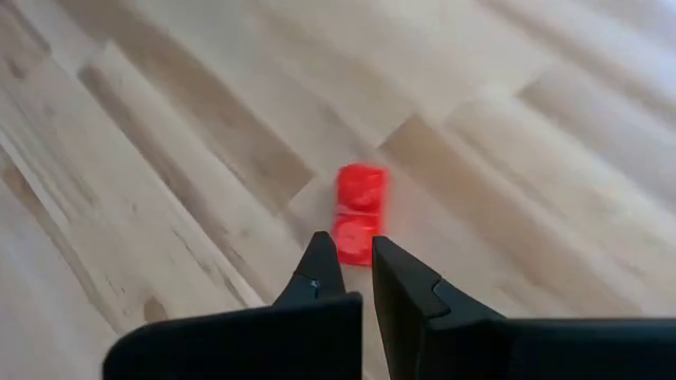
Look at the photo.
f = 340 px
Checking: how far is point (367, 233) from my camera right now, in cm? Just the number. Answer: 20.7
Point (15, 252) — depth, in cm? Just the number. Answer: 27.4
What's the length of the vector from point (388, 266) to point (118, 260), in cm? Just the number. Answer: 25.2
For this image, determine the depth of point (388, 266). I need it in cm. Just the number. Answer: 8.7
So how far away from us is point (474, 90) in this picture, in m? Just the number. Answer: 0.243
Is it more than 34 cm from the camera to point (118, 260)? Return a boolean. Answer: False
